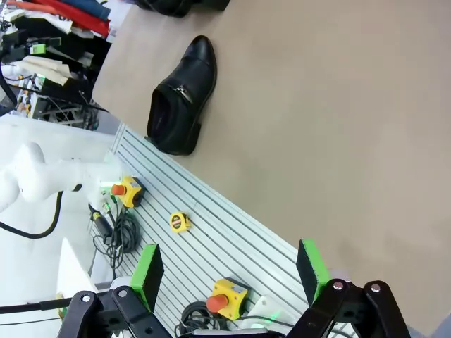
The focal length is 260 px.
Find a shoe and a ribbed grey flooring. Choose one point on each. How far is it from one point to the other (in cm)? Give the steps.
Shoe: at (182, 94), depth ≈ 46.7 cm
Ribbed grey flooring: at (226, 243), depth ≈ 63.3 cm
Gap in the image plane ≈ 33.8 cm
Depth gap = 63.3 - 46.7 = 16.6 cm
Distance = √(gap in the image plane² + depth gap²) = √(33.8² + 16.6²) = 37.7 cm
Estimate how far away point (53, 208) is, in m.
1.639
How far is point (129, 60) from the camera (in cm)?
73.6
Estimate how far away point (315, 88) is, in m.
0.392
